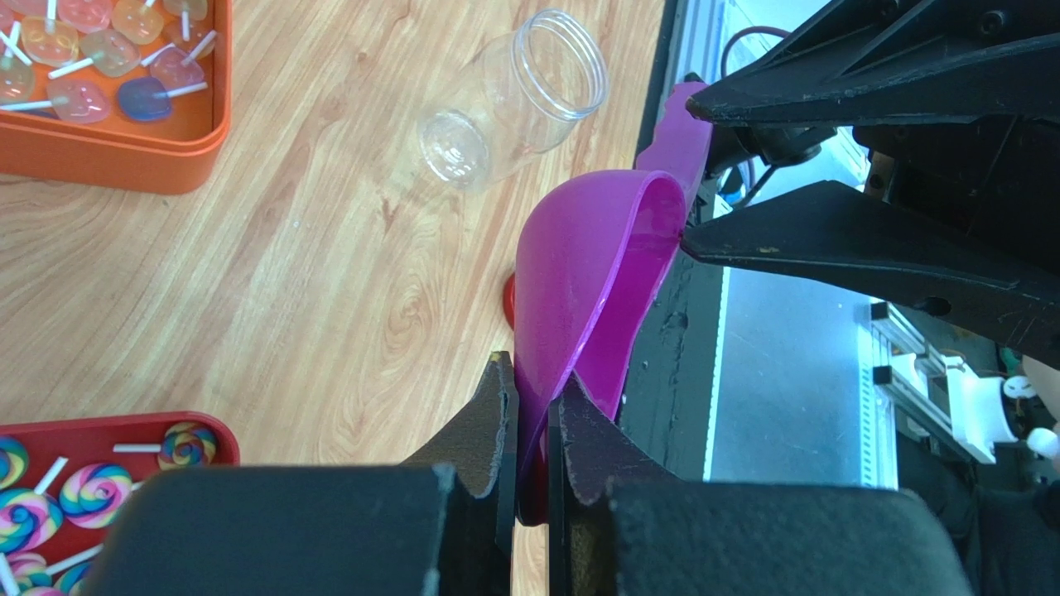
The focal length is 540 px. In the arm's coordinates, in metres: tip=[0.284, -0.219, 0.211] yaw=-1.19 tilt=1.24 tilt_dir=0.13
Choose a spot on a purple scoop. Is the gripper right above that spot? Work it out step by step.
Purple scoop: pixel (605, 224)
Spot straight below the gripper: (324, 415)
Gap right in the picture: about 0.001 m
Gap up in the picture: about 0.035 m
Picture right, in the arm's axes = (cos(yaw), sin(yaw)) = (cos(-1.19), sin(-1.19)) = (0.372, -0.928)
Picture up, in the arm's axes = (-sin(yaw), cos(yaw)) = (0.928, 0.372)
Move = gap right * picture right + gap up * picture up = 0.001 * (0.372, -0.928) + 0.035 * (0.928, 0.372) = (0.033, 0.012) m
Target = tip + move = (0.284, -0.219) + (0.033, 0.012) = (0.317, -0.207) m
Length of the move = sqrt(0.033^2 + 0.012^2) = 0.035 m
Lined up (within 0.02 m)? 0.035 >= 0.02, so no
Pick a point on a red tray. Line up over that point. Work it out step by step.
Red tray: pixel (79, 439)
Spot straight below the gripper: (324, 415)
Gap right in the picture: about -0.107 m
Gap up in the picture: about -0.017 m
Picture right, in the arm's axes = (cos(yaw), sin(yaw)) = (cos(-1.19), sin(-1.19)) = (0.372, -0.928)
Picture up, in the arm's axes = (-sin(yaw), cos(yaw)) = (0.928, 0.372)
Move = gap right * picture right + gap up * picture up = -0.107 * (0.372, -0.928) + (-0.017) * (0.928, 0.372) = (-0.056, 0.093) m
Target = tip + move = (0.284, -0.219) + (-0.056, 0.093) = (0.228, -0.126) m
Length of the move = sqrt((-0.056)^2 + 0.093^2) = 0.109 m
Lined up already (within 0.02 m)? 0.109 >= 0.02, so no
